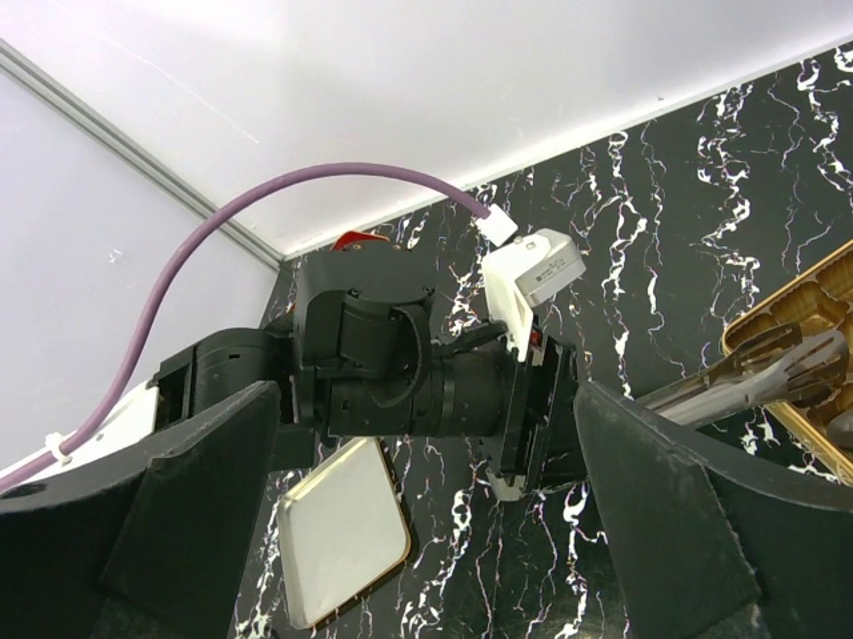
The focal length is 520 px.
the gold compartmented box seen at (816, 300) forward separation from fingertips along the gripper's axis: 8.3 inches
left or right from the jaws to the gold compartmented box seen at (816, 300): right
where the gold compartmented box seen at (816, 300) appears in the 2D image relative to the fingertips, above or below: above
